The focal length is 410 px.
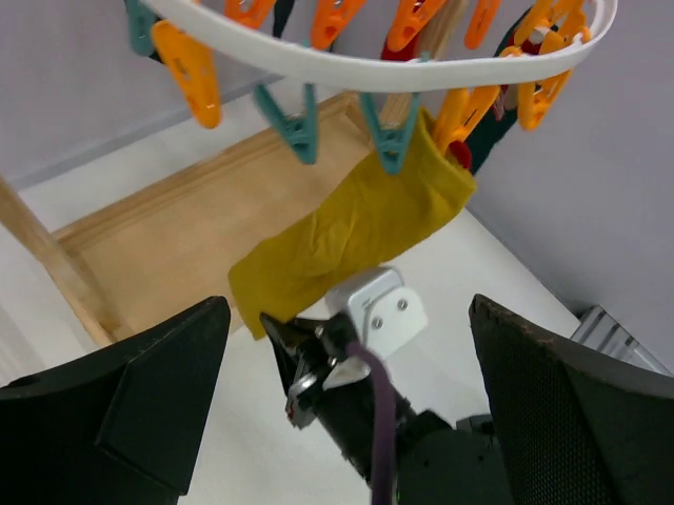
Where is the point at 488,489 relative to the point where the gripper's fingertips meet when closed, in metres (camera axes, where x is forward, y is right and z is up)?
(0.038, 0.066, -0.089)

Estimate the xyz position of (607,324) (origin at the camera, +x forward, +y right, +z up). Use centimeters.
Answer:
(69.8, 45.4, -12.2)

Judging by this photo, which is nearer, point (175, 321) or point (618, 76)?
point (175, 321)

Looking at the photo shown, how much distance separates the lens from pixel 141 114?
0.67 m

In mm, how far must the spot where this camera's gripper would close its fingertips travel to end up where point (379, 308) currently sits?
75

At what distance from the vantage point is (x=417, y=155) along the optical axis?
252mm

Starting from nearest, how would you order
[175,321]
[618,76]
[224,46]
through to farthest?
[175,321]
[224,46]
[618,76]

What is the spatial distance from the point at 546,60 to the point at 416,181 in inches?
3.72

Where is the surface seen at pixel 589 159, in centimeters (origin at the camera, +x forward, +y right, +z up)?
(58.7, 35.6, 13.5)

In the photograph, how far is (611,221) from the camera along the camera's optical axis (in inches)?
24.12

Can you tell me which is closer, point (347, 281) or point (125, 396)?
point (125, 396)

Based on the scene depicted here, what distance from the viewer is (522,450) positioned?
0.336ft

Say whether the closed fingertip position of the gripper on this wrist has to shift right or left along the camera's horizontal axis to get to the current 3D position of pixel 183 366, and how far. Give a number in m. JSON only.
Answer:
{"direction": "left", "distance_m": 0.044}

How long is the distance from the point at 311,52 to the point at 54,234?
49.7 centimetres

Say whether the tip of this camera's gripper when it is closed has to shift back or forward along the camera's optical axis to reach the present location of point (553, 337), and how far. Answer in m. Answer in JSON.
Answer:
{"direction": "back", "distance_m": 0.048}

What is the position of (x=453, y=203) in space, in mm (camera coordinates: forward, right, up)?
(251, 68, 30)

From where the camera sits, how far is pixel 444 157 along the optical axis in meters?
0.25

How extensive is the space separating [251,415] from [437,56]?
1.769 feet

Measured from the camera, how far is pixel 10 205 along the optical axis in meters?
0.28

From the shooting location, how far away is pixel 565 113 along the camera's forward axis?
0.58 m

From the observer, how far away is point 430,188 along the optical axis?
0.826ft

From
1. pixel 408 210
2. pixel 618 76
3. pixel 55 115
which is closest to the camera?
pixel 408 210

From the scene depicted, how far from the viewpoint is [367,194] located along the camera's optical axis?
0.940ft

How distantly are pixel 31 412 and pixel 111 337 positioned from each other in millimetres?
523

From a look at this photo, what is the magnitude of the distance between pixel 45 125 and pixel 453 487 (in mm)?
675

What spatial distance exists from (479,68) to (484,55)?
492mm
